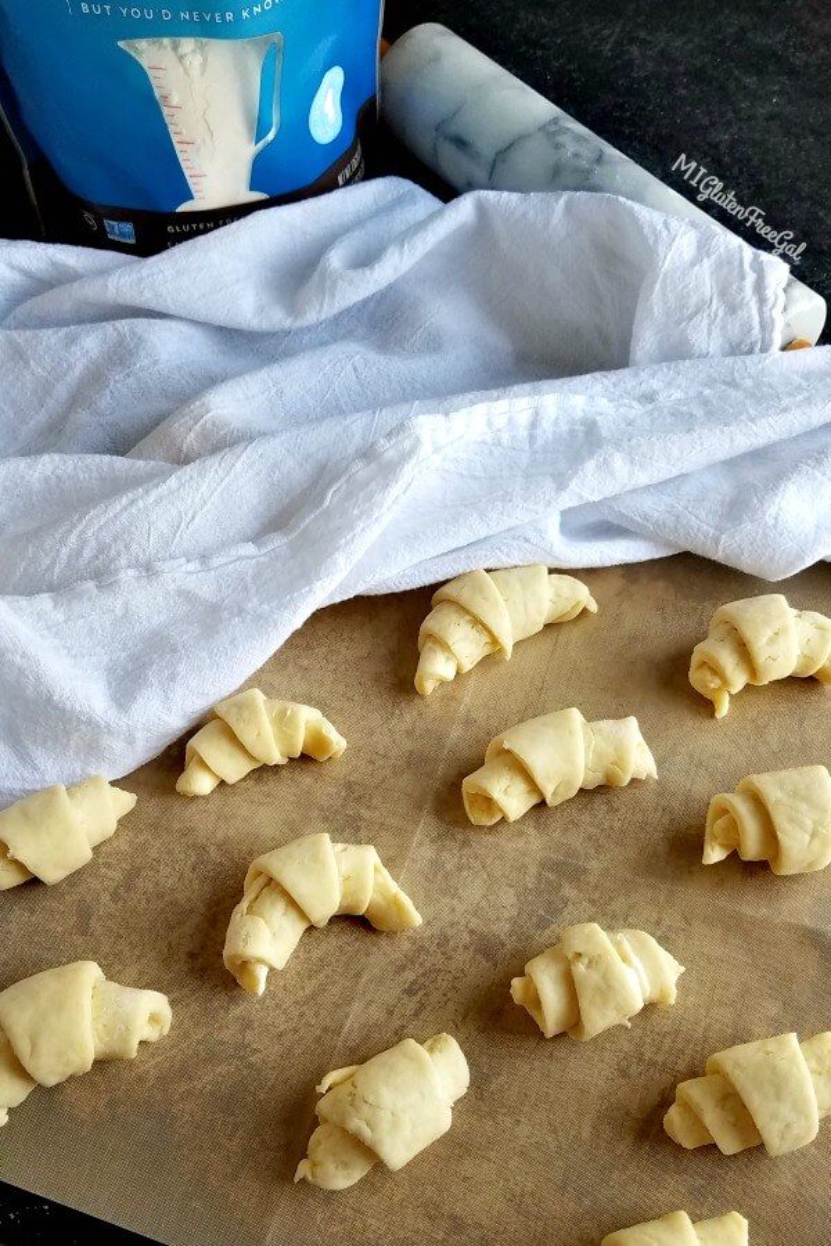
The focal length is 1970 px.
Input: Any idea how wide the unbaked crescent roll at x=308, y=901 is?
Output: Roughly 1.4 inches.
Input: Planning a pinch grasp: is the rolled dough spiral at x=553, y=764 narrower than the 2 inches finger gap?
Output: yes
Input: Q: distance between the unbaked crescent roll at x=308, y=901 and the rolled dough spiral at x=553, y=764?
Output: Estimated: 4.7 inches.
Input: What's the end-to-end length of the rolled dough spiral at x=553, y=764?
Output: Looks like 3.1 inches.
